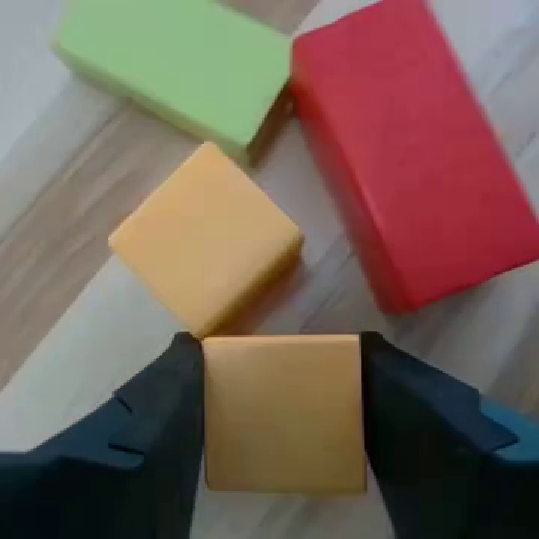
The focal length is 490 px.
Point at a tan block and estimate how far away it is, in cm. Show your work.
Position in the image: (282, 381)
Opposite edges: (282, 337), (285, 492)
Apparent size = sqrt((285 - 282)**2 + (492 - 337)**2) = 155 px
True size ~ 2.8 cm
Distance = focal length * true size / apparent size = 490 * 2.8 / 155 = 8.9 cm
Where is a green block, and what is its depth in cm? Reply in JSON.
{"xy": [183, 54], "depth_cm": 11.7}
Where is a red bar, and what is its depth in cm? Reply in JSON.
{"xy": [445, 229], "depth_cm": 9.2}
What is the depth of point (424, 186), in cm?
9.4
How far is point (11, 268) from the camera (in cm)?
13.3
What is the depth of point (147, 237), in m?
0.103
